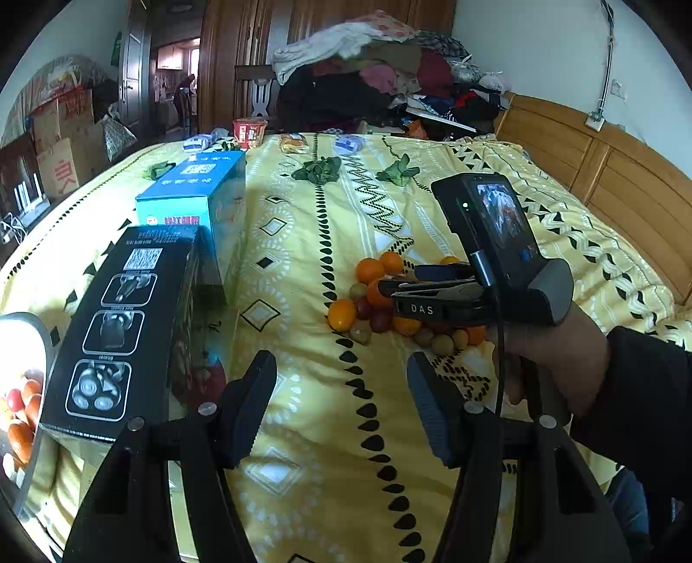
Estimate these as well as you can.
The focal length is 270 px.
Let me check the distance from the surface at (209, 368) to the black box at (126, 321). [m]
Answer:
0.098 metres
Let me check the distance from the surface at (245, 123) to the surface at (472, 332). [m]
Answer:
0.953 metres
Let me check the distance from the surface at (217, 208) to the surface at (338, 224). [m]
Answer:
0.275 metres
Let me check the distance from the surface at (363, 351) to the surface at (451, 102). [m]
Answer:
1.596 metres
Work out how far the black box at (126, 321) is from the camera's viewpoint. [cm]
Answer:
11.8 centimetres
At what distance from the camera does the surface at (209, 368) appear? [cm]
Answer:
20.2 centimetres
